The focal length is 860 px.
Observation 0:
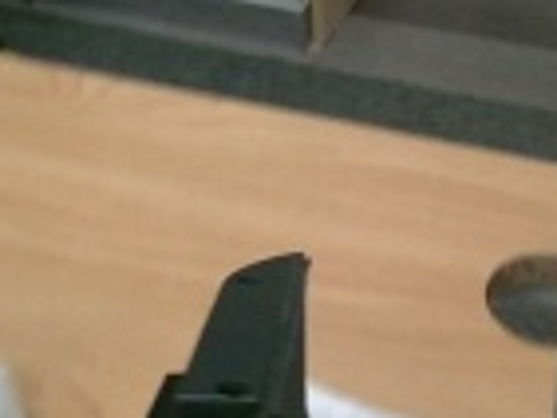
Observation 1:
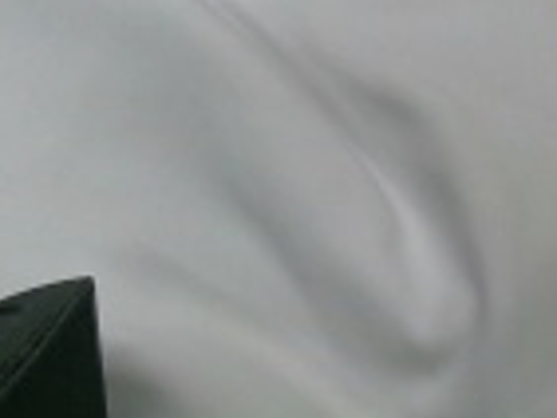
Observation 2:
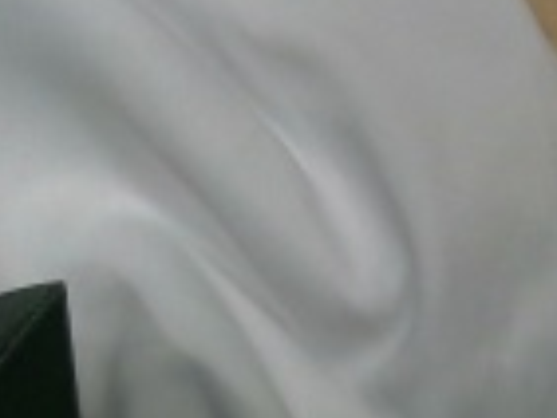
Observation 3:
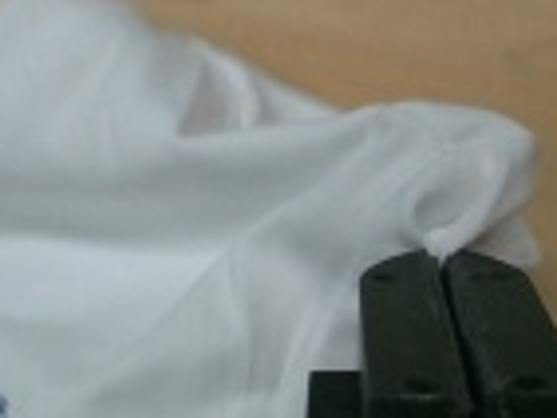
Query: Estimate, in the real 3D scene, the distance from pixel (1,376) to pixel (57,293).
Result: 1.6 cm
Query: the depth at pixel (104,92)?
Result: 15.7 cm
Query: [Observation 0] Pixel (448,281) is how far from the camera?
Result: 32.6 cm
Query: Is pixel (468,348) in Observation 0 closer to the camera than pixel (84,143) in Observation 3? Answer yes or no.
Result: No
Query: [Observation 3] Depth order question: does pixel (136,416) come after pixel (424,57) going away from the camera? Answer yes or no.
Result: No
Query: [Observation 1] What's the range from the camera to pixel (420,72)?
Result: 13.0 cm
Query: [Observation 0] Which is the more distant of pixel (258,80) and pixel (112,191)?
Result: Pixel (258,80)
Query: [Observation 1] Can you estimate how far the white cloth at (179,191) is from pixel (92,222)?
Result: 1.3 cm
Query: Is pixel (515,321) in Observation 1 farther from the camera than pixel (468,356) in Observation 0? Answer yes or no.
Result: No
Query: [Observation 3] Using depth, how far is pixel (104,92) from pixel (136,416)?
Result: 6.4 cm
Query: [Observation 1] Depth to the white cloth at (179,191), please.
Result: 12.3 cm
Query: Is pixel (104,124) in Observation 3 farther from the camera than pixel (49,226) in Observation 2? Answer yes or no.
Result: Yes
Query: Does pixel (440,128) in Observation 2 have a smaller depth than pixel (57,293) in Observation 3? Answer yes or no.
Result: Yes
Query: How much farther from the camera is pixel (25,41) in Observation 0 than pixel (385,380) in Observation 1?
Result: 149.4 cm
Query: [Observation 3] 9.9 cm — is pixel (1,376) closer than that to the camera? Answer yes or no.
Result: No
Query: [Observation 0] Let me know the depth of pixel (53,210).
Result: 37.5 cm
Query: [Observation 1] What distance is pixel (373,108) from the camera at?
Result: 12.8 cm
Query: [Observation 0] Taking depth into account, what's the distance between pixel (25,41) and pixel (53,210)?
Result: 131.6 cm
